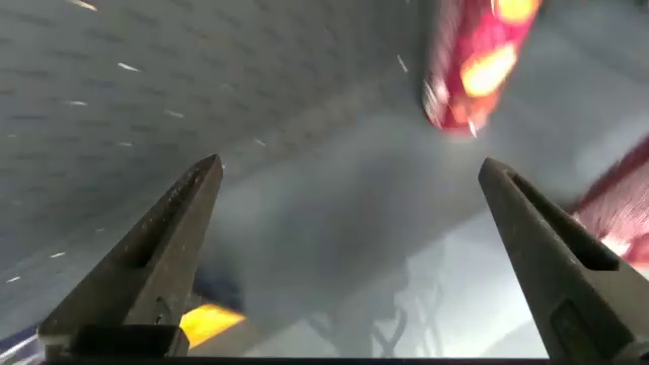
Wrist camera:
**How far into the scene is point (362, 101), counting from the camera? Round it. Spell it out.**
fourteen inches

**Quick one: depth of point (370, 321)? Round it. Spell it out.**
eleven inches

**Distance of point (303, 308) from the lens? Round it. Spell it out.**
eleven inches

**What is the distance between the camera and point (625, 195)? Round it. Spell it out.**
eight inches

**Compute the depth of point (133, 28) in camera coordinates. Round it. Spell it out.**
eight inches

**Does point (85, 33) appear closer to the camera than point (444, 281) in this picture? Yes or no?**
yes

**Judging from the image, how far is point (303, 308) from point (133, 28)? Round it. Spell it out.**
ten inches

